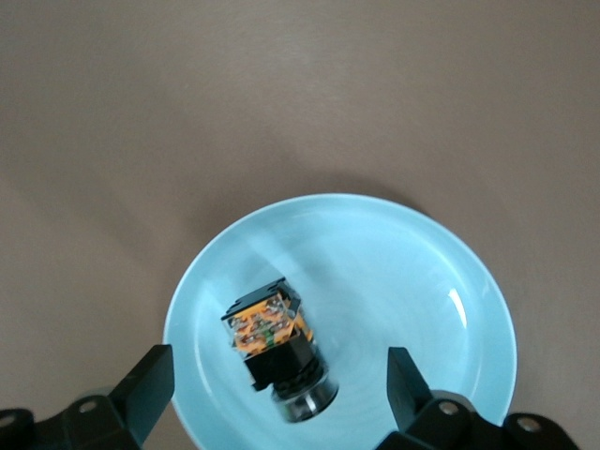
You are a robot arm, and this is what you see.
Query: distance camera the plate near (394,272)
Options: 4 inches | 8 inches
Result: 8 inches
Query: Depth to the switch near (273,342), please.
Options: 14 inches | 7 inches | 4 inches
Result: 7 inches
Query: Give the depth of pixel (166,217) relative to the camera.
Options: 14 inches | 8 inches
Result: 8 inches
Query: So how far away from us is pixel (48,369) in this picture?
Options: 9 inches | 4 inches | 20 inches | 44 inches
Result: 9 inches
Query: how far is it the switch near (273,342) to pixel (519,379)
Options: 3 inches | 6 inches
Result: 6 inches
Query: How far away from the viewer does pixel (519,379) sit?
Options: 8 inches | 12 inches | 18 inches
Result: 8 inches
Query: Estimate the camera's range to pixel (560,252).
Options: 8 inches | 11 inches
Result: 8 inches
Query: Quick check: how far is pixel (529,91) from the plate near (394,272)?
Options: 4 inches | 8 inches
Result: 4 inches
